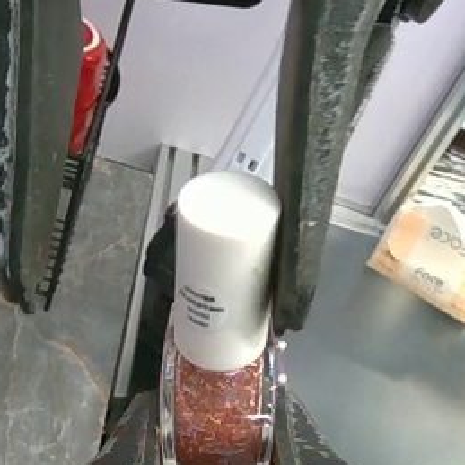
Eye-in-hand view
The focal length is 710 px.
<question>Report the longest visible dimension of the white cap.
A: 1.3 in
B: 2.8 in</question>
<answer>A</answer>
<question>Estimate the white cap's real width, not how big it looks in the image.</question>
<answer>0.6 in</answer>
